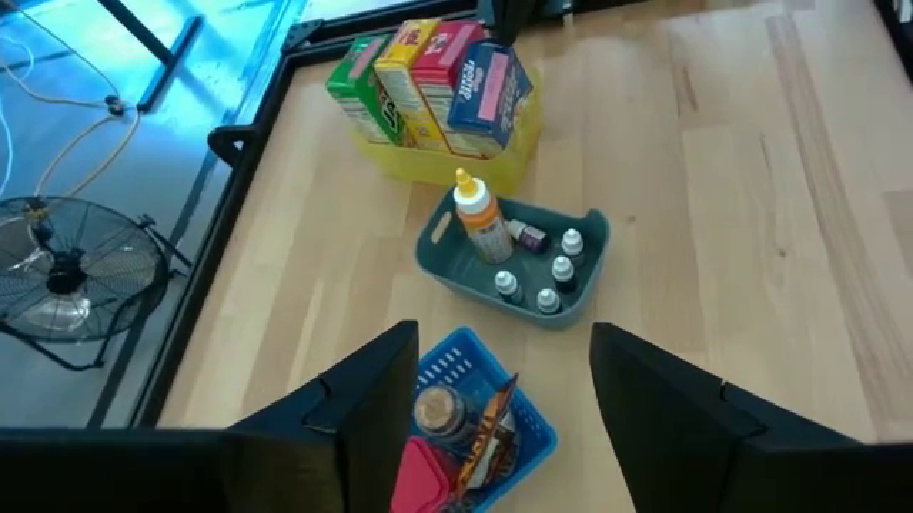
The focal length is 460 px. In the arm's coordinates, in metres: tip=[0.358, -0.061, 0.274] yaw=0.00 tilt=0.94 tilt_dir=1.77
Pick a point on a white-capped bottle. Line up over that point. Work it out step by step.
White-capped bottle: at (572, 241)
Where the gripper would land: (577, 482)
Error right in the picture ~ 0.023 m
Error up in the picture ~ 0.178 m
Picture right, in the arm's axes = (cos(yaw), sin(yaw)) = (cos(0.00), sin(0.00)) = (1.000, 0.000)
Picture up, in the arm's axes = (-sin(yaw), cos(yaw)) = (0.000, 1.000)
Move = error right * picture right + error up * picture up = 0.023 * (1.000, 0.000) + 0.178 * (0.000, 1.000) = (0.023, 0.178) m
Target = tip + move = (0.358, -0.061) + (0.023, 0.178) = (0.381, 0.117) m
Length of the move = sqrt(0.023**2 + 0.178**2) = 0.179 m
Lined up before moving (within 0.02 m)? 0.179 >= 0.02, so no
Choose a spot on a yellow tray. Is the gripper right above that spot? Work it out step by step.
Yellow tray: at (425, 166)
Where the gripper would land: (577, 482)
Error right in the picture ~ -0.115 m
Error up in the picture ~ 0.306 m
Picture right, in the arm's axes = (cos(yaw), sin(yaw)) = (cos(0.00), sin(0.00)) = (1.000, 0.000)
Picture up, in the arm's axes = (-sin(yaw), cos(yaw)) = (0.000, 1.000)
Move = error right * picture right + error up * picture up = -0.115 * (1.000, 0.000) + 0.306 * (0.000, 1.000) = (-0.115, 0.306) m
Target = tip + move = (0.358, -0.061) + (-0.115, 0.306) = (0.243, 0.245) m
Length of the move = sqrt((-0.115)**2 + 0.306**2) = 0.327 m
Lined up (within 0.02 m)? 0.327 >= 0.02, so no
